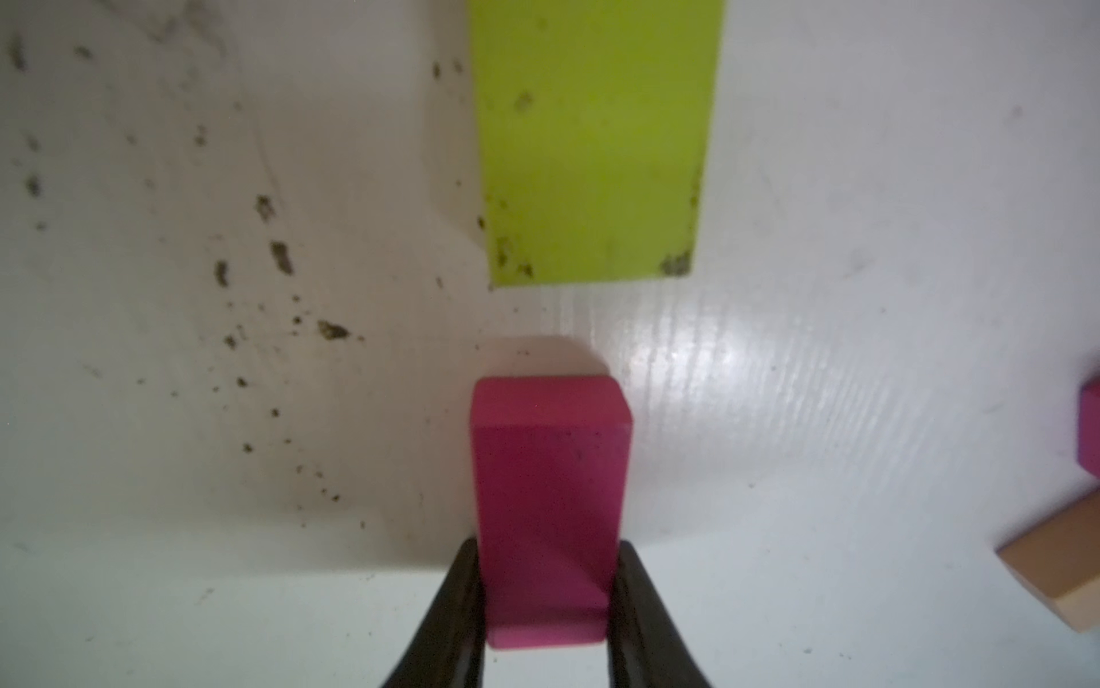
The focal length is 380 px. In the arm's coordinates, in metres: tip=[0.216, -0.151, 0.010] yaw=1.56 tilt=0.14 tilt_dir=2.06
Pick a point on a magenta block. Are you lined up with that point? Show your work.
Magenta block: pixel (550, 477)
Where the gripper would land: (549, 559)
Gap right in the image ≈ -0.001 m
Gap up in the image ≈ 0.037 m
Image right, in the arm's axes = (cos(yaw), sin(yaw)) = (cos(1.56), sin(1.56)) = (0.011, 1.000)
Image up, in the arm's axes = (-sin(yaw), cos(yaw)) = (-1.000, 0.011)
Move = gap right × image right + gap up × image up = -0.001 × (0.011, 1.000) + 0.037 × (-1.000, 0.011) = (-0.037, -0.001) m
Goal = tip + move = (0.216, -0.151) + (-0.037, -0.001) = (0.179, -0.152) m
Distance to move = √((-0.037)² + (-0.001)²) = 0.037 m
Lined up (within 0.02 m)? 0.037 ≥ 0.02, so no
